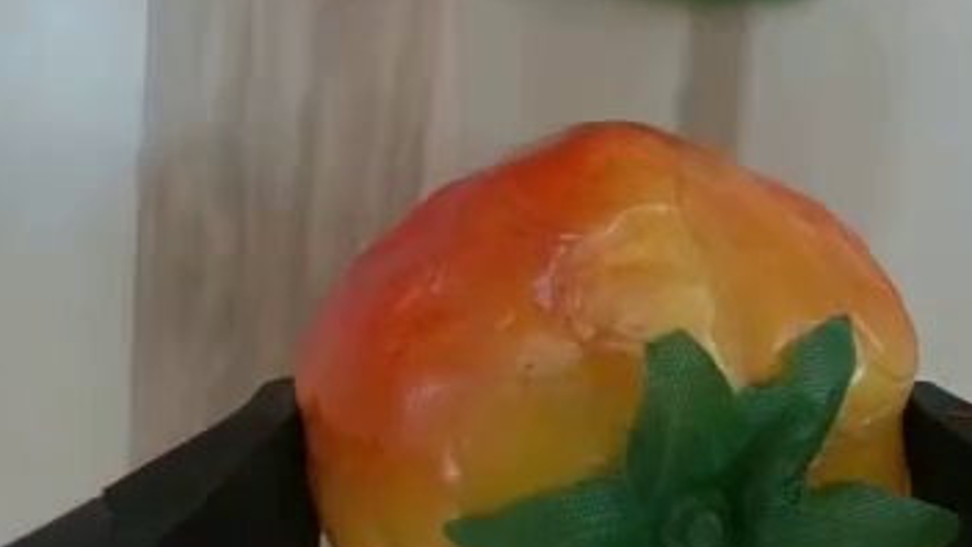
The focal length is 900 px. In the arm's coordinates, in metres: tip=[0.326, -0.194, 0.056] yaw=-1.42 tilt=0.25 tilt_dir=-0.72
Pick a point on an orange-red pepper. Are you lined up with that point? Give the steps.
Orange-red pepper: pixel (597, 404)
Going straight down, the gripper lands at: (607, 430)
Offset right in the image ≈ -0.007 m
Offset up in the image ≈ 0.011 m
Image right, in the arm's axes = (cos(yaw), sin(yaw)) = (cos(-1.42), sin(-1.42)) = (0.150, -0.989)
Image up, in the arm's axes = (-sin(yaw), cos(yaw)) = (0.989, 0.150)
Move = offset right × image right + offset up × image up = -0.007 × (0.150, -0.989) + 0.011 × (0.989, 0.150) = (0.010, 0.009) m
Target = tip + move = (0.326, -0.194) + (0.010, 0.009) = (0.336, -0.185) m
Length of the move = √(0.010² + 0.009²) = 0.013 m
Lined up (within 0.02 m)? 0.013 < 0.02, so yes
